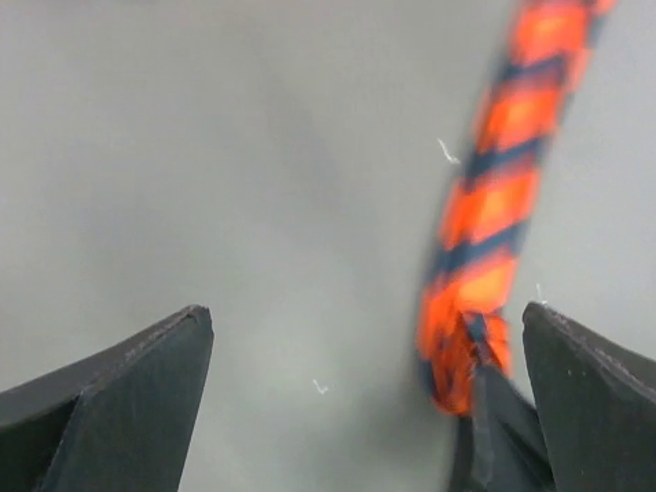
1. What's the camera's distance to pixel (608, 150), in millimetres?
I'd estimate 344 mm.
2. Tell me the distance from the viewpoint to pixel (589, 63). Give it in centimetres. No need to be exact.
It's roughly 34 cm from the lens.
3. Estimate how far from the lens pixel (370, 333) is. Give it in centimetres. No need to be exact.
It's 32 cm away.
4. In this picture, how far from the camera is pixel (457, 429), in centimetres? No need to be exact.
Pixel (457, 429) sits about 32 cm away.
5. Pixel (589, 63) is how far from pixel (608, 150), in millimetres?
Around 58 mm, point to point.
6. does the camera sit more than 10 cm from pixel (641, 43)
Yes.
